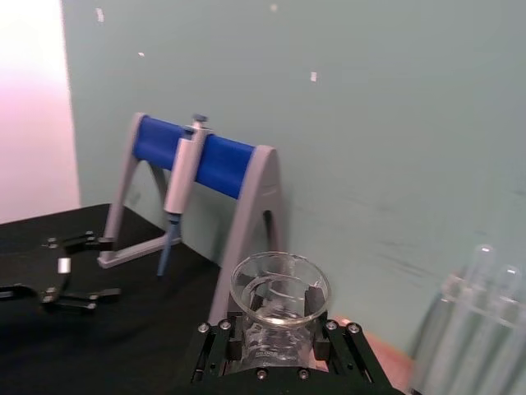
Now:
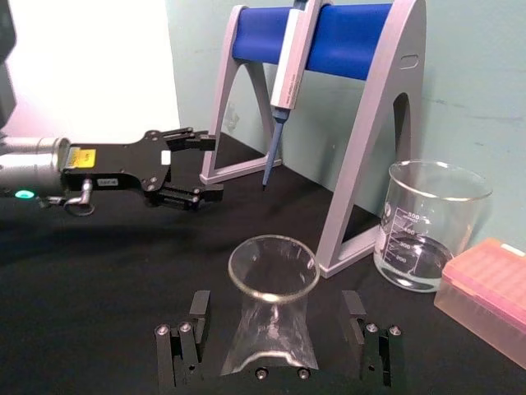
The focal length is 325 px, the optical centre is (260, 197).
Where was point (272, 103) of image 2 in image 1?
[166, 208]
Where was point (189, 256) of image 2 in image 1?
[83, 351]
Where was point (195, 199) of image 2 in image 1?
[91, 305]
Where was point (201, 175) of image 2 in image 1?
[100, 259]
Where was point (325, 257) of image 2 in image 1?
hidden
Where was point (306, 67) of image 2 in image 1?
[196, 180]
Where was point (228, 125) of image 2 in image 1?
[131, 199]
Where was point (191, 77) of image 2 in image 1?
[93, 150]
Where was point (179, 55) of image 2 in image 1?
[81, 127]
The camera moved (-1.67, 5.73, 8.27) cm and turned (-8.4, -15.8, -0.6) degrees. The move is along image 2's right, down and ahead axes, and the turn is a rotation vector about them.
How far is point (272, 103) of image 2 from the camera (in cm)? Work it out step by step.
Same point in image 1: (166, 208)
Lens distortion: small
Without the rotation = (166, 208) rotated by (8.4, 15.8, 0.6) degrees = (258, 160)
Disparity in y = 160 - 103 = 57 px
Pixels from centre = 160 - 197 = -37 px
Depth = (focal length * move down - pixels from centre * move ahead) / disparity = (325 * 5.73 - (-37) * 8.27) / 57 = (1862.25 - (-305.99)) / 57 = 2168.24 / 57 = 38.0 cm
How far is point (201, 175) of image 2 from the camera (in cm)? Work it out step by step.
Same point in image 1: (100, 259)
Lens distortion: small
Without the rotation = (100, 259) rotated by (8.4, 15.8, 0.6) degrees = (202, 206)
Disparity in y = 206 - 175 = 31 px
Pixels from centre = 206 - 197 = 9 px
Depth = (focal length * move down - pixels from centre * move ahead) / disparity = (325 * 5.73 - 9 * 8.27) / 31 = (1862.25 - 74.43) / 31 = 1787.82 / 31 = 57.7 cm
